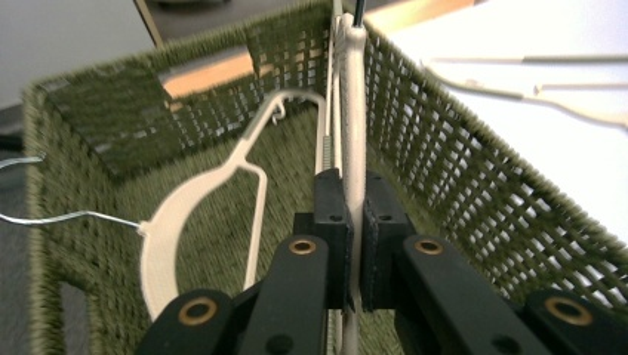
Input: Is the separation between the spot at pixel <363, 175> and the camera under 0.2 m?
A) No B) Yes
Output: B
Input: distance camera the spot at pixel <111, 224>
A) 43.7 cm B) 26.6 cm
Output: B
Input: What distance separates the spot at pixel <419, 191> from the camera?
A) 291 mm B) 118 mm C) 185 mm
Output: A
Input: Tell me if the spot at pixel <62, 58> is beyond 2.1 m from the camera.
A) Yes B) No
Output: B
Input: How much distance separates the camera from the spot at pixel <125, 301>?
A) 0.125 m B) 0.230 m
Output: B
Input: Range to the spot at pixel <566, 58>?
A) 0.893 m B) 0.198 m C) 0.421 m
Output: C
